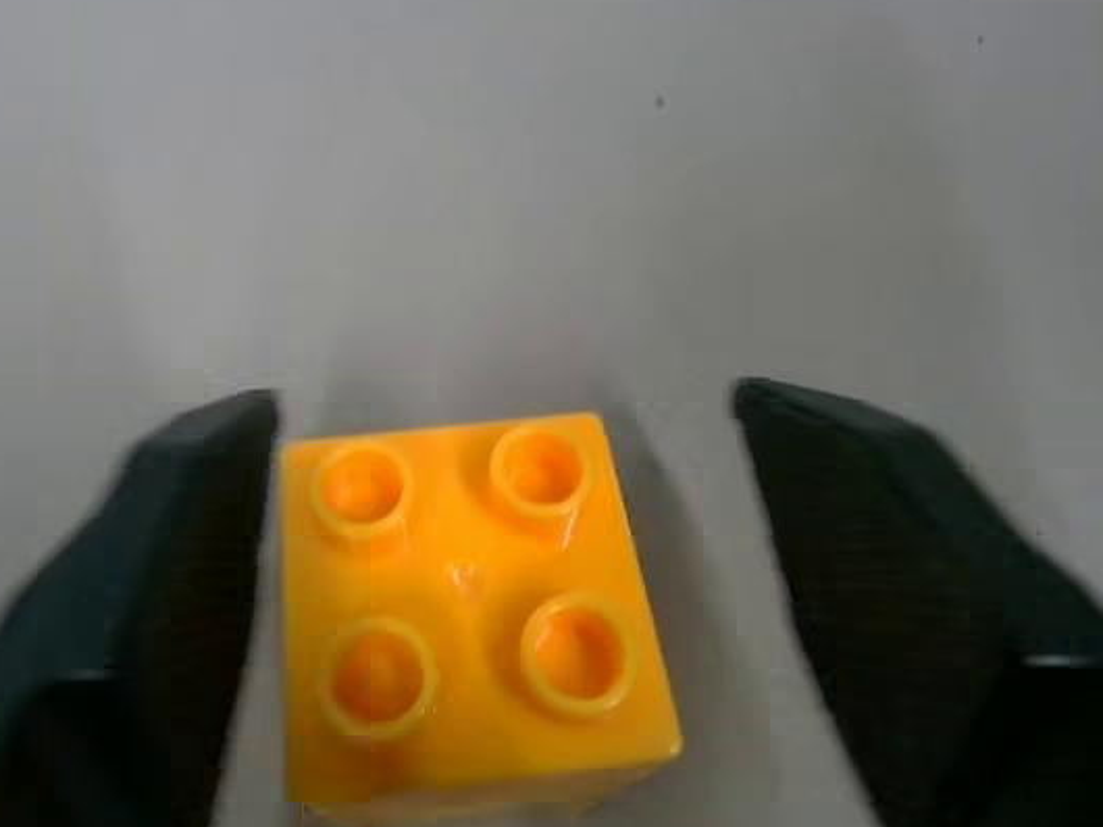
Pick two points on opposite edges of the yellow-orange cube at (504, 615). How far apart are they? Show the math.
Actual span ~ 3.7 cm
Endpoints: (286, 637), (648, 602)
Span in the image = sqrt((648 - 286)**2 + (637 - 602)**2) = 364 px
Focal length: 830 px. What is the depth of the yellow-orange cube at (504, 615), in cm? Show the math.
Distance from the camera = focal length * actual span / span in the image = 830 * 3.7 / 364 = 8.4 cm
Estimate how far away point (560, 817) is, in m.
0.092
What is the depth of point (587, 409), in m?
0.127
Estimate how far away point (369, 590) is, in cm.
8.5
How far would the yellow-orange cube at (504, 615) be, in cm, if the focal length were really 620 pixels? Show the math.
Distance from the camera = focal length * actual span / span in the image = 620 * 3.7 / 364 = 6.3 cm
